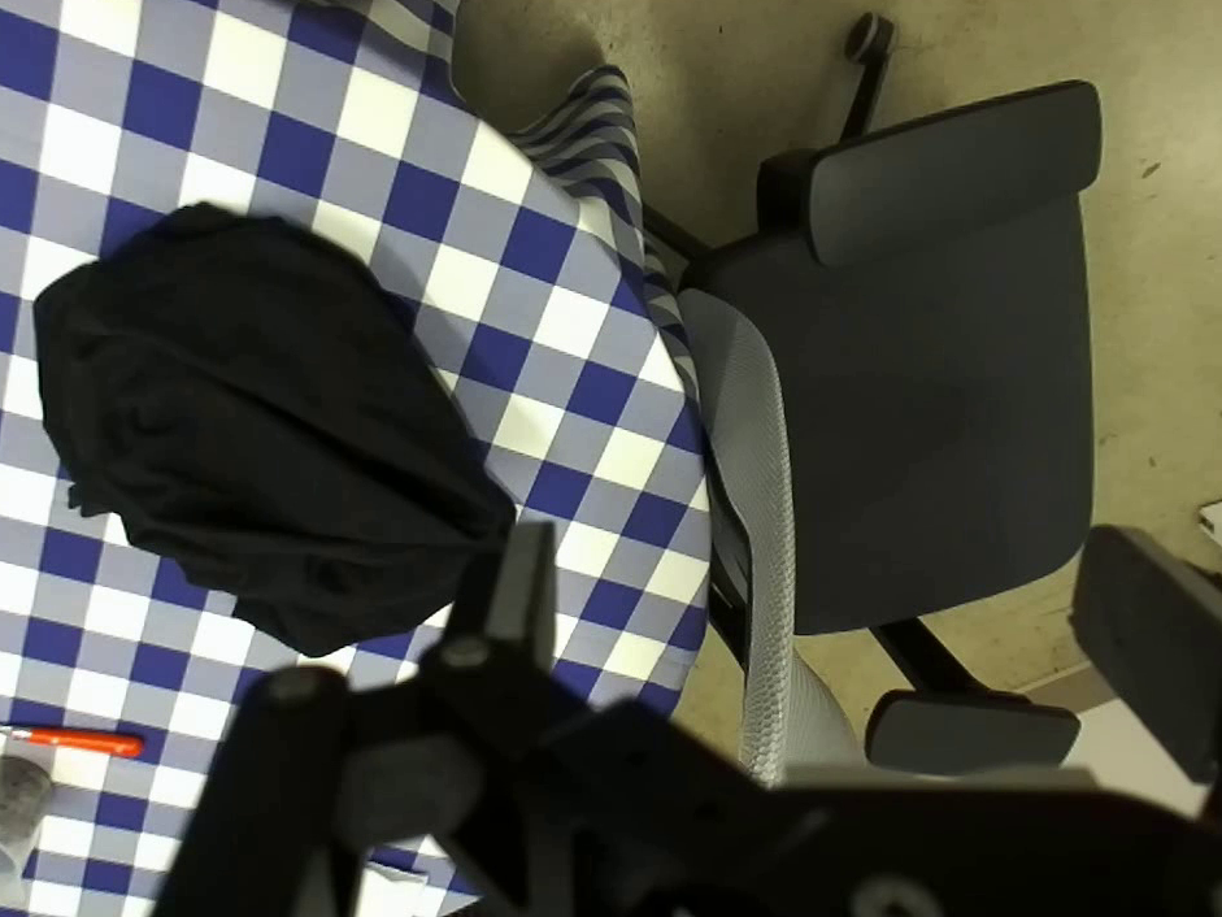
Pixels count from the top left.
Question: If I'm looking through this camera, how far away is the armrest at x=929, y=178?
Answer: Somewhere near 81.9 cm.

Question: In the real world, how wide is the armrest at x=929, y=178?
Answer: I'd put it at 10.7 cm.

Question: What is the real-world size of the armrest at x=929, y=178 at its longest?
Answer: Looks like 27.4 cm.

